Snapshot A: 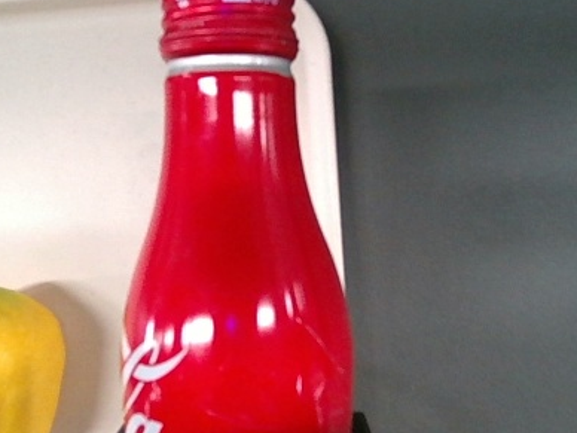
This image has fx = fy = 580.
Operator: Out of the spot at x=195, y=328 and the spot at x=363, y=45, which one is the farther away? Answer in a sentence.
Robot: The spot at x=363, y=45 is further away.
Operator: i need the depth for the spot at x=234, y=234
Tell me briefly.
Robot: Around 10.6 centimetres.
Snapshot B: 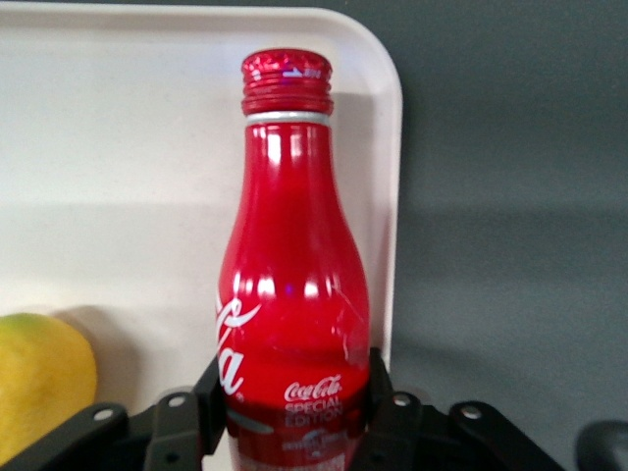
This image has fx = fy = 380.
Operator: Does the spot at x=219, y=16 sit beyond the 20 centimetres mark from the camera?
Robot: No.
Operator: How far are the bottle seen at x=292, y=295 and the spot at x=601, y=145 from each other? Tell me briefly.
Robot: Close to 14.4 centimetres.
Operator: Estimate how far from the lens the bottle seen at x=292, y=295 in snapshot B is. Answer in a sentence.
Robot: The camera is 10.4 centimetres from the bottle seen at x=292, y=295 in snapshot B.
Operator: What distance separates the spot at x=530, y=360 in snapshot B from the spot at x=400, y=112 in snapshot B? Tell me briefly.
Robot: 12.2 centimetres
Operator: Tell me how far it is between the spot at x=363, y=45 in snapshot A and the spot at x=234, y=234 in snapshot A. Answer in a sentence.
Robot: I'd say 15.8 centimetres.
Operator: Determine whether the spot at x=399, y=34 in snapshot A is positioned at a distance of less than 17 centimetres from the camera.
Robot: No.
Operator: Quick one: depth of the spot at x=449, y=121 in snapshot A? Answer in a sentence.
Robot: It's about 24.3 centimetres away.
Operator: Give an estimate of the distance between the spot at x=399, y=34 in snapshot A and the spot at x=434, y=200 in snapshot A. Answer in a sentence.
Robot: The distance is about 7.0 centimetres.
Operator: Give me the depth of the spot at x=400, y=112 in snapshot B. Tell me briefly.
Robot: Looks like 14.8 centimetres.
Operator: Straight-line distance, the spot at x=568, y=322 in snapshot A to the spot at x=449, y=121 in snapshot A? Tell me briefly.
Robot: Around 10.3 centimetres.
